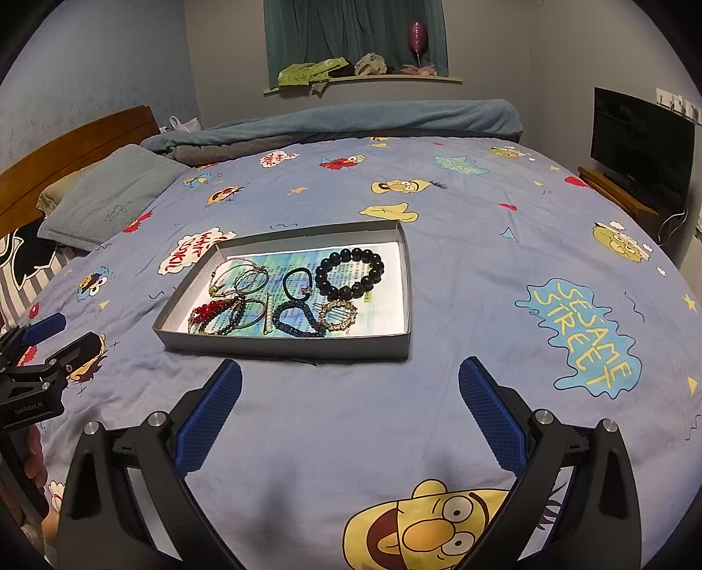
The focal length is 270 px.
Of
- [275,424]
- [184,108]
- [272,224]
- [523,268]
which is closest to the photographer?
[275,424]

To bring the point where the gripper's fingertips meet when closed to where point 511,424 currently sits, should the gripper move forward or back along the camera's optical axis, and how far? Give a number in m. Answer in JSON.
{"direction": "back", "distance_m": 0.069}

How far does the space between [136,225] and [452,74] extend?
7.616ft

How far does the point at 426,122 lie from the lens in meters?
0.928

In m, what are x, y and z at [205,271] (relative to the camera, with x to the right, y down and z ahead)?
(-0.218, -0.025, 0.373)

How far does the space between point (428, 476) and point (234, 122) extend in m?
1.703

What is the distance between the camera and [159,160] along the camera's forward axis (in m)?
0.936

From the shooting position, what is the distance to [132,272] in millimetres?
426

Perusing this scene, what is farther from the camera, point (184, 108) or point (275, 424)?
point (184, 108)

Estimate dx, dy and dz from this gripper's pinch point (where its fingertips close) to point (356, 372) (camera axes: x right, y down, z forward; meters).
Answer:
(0.007, 0.035, 0.091)

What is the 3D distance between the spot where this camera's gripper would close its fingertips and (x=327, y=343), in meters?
0.092

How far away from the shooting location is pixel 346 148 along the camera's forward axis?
34.36 inches

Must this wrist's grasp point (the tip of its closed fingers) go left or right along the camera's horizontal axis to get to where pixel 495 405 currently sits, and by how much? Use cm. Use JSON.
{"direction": "right", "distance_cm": 4.6}

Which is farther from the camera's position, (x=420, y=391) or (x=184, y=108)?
(x=184, y=108)

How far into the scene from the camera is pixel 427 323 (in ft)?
0.834

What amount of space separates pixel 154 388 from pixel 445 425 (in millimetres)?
302

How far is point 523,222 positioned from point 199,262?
0.523 m

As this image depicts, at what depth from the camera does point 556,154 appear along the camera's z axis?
1368 millimetres

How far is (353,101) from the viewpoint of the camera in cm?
181.2

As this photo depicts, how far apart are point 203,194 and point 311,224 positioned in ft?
1.664

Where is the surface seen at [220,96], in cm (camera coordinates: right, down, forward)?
(-111.1, -167.6, 172.4)

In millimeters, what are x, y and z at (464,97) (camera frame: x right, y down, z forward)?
(966, -1572, 1665)

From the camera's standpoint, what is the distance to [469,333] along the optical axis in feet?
0.778

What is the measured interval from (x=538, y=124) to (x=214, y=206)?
7.952ft

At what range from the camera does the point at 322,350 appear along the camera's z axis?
227 millimetres

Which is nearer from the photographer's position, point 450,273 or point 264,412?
point 264,412

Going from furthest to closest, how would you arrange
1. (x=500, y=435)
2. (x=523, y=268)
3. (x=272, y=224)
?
(x=272, y=224) → (x=523, y=268) → (x=500, y=435)
